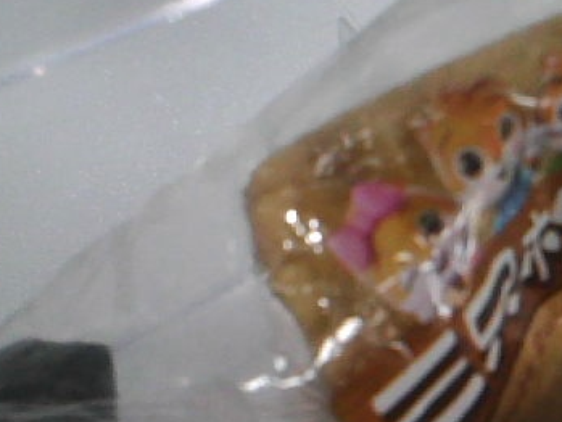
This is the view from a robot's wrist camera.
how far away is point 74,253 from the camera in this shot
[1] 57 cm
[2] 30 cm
[2] 30 cm
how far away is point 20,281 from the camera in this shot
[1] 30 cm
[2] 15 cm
[1] 30 cm
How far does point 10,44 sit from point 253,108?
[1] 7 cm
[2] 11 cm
[2] 11 cm
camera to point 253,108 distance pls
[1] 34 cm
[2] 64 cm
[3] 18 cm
[1] 34 cm
